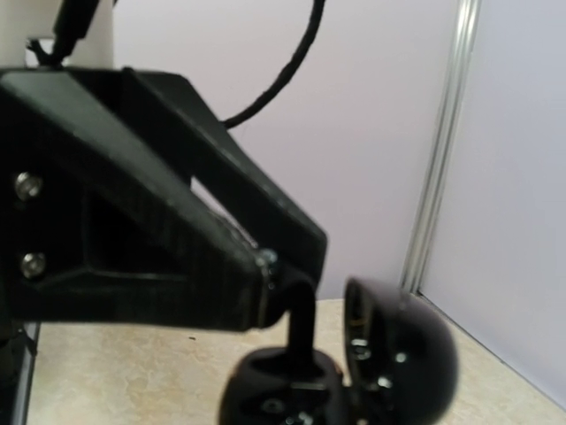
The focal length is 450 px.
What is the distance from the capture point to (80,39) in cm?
12.6

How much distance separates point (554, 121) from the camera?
0.653m

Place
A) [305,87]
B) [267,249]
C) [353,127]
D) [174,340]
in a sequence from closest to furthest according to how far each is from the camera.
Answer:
[267,249]
[174,340]
[305,87]
[353,127]

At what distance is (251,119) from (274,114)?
0.134ft

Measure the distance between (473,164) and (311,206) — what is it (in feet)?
1.061

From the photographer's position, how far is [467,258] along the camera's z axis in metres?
0.832

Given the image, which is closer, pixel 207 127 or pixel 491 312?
pixel 207 127

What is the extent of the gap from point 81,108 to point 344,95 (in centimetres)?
72.3

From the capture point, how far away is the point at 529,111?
0.698 metres

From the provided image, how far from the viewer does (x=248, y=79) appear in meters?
0.704

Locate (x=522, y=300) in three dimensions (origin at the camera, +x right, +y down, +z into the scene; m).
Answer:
(0.415, 0.149, 0.706)

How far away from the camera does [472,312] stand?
0.812m

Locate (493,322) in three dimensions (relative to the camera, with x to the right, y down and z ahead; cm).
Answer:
(39.1, 19.9, 76.1)

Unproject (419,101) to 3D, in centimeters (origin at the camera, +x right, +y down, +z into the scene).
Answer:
(27.4, -21.7, 84.3)

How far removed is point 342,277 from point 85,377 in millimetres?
542

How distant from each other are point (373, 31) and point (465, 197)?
1.183 feet

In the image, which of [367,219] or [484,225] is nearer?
[484,225]

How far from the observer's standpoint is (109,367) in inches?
21.98

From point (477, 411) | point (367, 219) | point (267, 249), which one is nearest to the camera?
point (267, 249)

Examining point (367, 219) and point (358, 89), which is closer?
point (358, 89)

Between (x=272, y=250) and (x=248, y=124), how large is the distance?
643 millimetres

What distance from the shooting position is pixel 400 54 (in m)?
0.793

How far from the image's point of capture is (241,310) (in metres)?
0.082
